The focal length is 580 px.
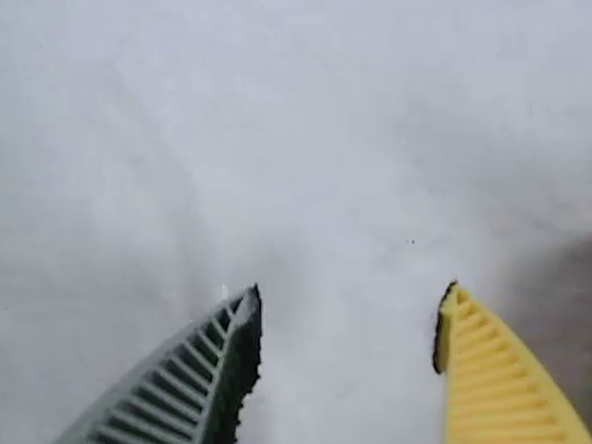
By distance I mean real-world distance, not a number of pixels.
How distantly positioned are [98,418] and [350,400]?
0.103m

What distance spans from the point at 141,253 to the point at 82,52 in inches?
3.71

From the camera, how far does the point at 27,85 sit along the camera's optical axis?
231mm

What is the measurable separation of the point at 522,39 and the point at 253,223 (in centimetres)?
13.0

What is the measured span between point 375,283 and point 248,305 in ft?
0.258

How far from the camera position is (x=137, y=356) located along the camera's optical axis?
185 mm

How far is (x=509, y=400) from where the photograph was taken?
9.7 centimetres

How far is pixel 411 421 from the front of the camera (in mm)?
176

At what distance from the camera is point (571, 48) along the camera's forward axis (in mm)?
227

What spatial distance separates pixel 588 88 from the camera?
220 millimetres

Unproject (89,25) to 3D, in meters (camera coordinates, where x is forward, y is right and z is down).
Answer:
(0.242, -0.085, -0.081)

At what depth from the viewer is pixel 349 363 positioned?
7.22 inches

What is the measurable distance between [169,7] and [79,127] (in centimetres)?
6.6

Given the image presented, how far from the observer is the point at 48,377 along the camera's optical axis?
0.602 ft

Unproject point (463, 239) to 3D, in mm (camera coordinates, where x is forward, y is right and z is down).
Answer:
(198, 57, 6)

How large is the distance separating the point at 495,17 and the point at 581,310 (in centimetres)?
12.0

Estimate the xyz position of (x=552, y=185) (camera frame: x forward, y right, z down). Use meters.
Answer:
(0.205, 0.091, -0.013)

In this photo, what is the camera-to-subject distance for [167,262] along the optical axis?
197 millimetres
